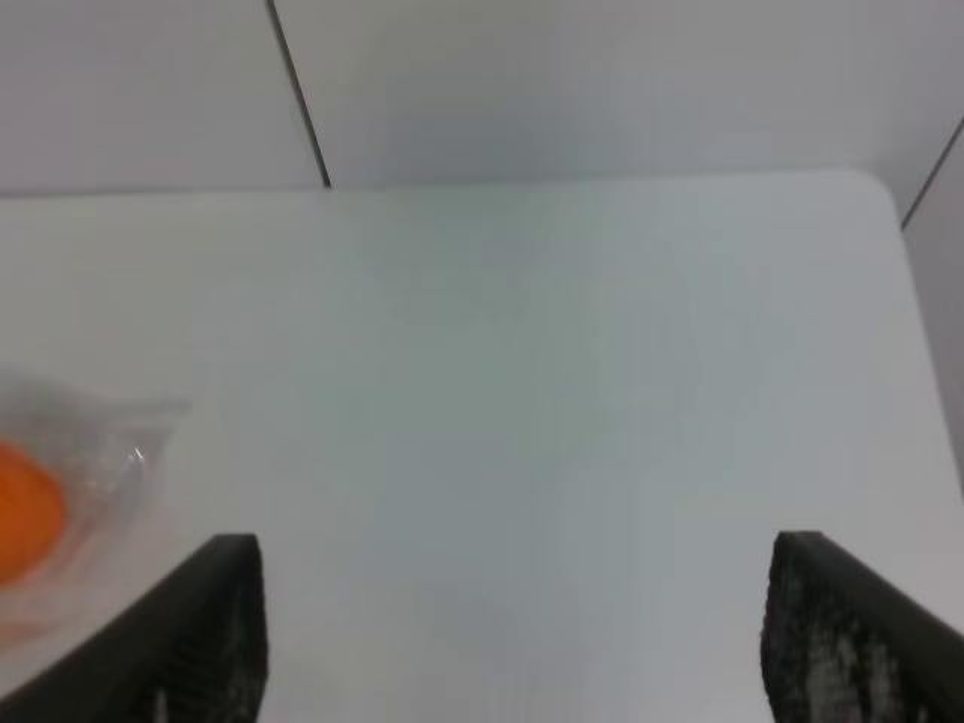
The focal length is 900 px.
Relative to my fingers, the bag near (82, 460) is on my left.
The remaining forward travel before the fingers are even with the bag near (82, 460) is 34.8 centimetres.
